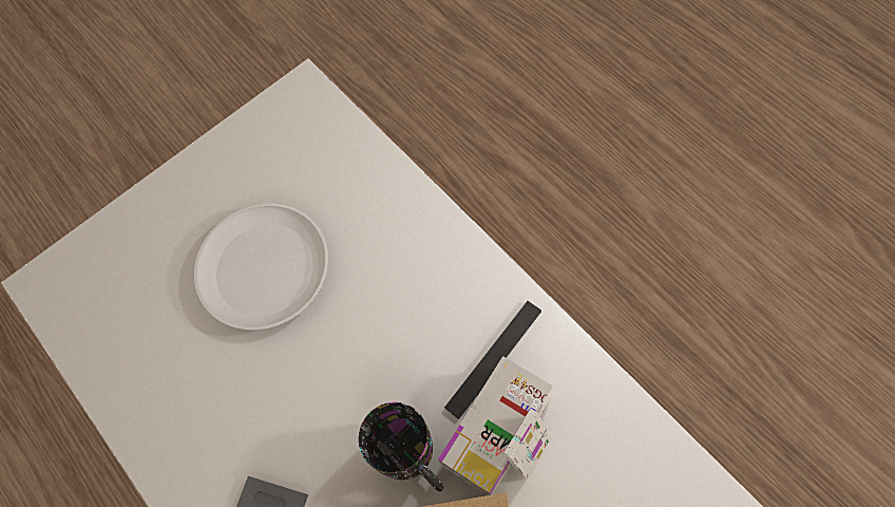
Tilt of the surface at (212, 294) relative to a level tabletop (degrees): 30°
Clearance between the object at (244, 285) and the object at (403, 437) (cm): 17.6 cm
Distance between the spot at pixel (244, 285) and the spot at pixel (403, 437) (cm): 29.5 cm
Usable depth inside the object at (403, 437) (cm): 7.4 cm
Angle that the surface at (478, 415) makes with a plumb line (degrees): 90°
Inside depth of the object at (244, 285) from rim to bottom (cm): 1.6 cm
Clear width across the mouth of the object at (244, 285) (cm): 17.1 cm
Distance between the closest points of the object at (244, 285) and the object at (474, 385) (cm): 21.6 cm
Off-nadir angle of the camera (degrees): 24°
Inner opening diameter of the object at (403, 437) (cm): 7.5 cm
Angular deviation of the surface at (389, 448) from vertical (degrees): 90°
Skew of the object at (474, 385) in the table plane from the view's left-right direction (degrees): 52°
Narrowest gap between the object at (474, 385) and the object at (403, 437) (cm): 3.2 cm
